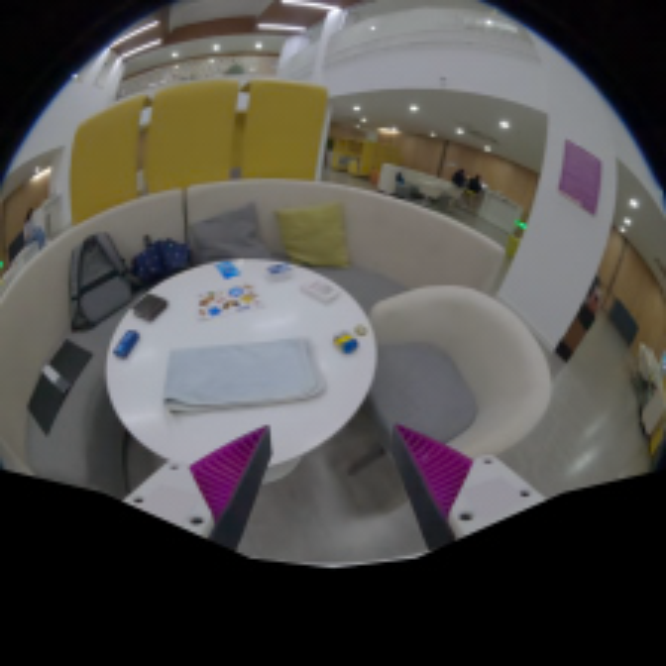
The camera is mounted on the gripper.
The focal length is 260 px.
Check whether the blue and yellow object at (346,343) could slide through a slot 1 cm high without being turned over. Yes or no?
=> no
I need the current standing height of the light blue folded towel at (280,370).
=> I'd say 2.4 cm.
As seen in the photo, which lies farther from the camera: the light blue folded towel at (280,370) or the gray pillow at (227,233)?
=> The gray pillow is more distant.
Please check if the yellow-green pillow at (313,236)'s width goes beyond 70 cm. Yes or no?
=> no
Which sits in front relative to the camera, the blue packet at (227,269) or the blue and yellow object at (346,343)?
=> The blue and yellow object is in front.
